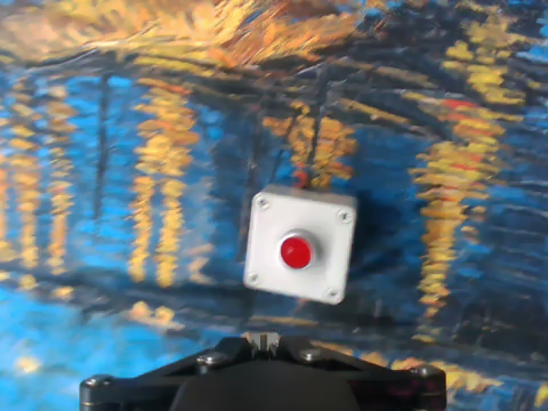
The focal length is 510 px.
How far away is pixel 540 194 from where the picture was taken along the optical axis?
406mm

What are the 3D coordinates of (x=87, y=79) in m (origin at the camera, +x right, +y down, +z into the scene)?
(-0.188, -0.127, 0.520)

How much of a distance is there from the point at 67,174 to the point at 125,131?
90mm

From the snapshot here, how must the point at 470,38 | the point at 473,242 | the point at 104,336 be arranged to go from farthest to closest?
1. the point at 104,336
2. the point at 473,242
3. the point at 470,38

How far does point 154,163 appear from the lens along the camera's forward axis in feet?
1.698

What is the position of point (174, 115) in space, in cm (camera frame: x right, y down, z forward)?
(-9.6, -8.7, 49.7)

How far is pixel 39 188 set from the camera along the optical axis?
22.62 inches

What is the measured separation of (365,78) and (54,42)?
0.318m

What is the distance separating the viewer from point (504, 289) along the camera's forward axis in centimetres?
43.3

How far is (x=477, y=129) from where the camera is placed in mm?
410

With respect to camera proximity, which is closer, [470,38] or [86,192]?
[470,38]

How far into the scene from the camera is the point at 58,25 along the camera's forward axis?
51.6 centimetres

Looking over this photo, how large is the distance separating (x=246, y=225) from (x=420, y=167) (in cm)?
17.2

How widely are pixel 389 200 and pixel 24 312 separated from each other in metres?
0.465

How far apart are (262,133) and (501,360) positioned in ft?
0.943

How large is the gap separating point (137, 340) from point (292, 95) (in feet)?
1.065

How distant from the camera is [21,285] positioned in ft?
2.029

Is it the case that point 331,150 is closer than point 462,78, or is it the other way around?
point 462,78

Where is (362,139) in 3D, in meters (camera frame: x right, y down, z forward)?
(0.076, -0.056, 0.442)

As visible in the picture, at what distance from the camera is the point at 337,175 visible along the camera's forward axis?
0.457 m

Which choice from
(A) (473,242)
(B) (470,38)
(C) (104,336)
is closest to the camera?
(B) (470,38)

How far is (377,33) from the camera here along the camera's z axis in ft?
1.377
